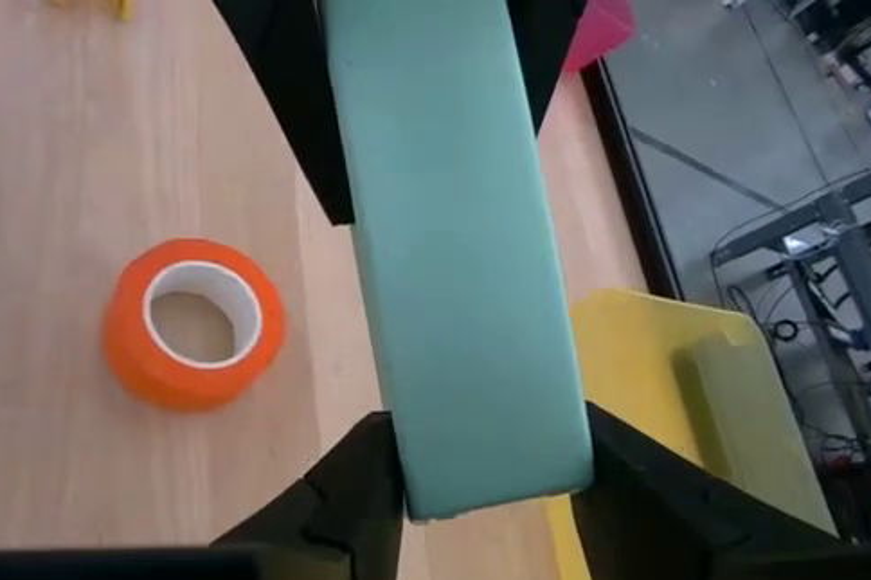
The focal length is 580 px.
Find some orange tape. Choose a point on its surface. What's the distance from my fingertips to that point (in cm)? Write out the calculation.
Where the fingertips would meet: pixel (484, 426), depth ≈ 10.9 cm
Orange tape: pixel (198, 267), depth ≈ 22.0 cm
Ahead = object depth - fingertip depth = 22.0 - 10.9 = 11.1 cm
Right of the fingertips ≈ -9.7 cm
Down from the fingertips ≈ -4.1 cm
Total distance = √(ahead² + right² + down²) = √(11.1² + (-9.7)² + (-4.1)²) = 15.3 cm
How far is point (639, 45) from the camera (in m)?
3.023
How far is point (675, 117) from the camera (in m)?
2.896
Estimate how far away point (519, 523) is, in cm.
29.7
